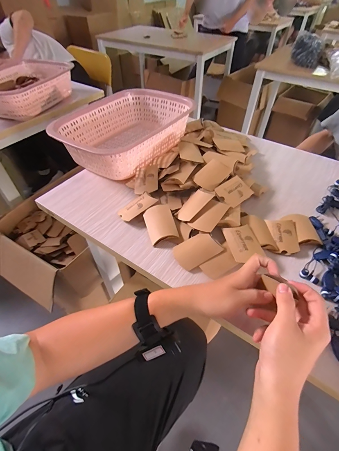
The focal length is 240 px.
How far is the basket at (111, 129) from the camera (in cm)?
68.8
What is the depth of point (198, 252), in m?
0.446
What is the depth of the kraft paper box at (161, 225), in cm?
48.9
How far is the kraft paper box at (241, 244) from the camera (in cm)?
44.5
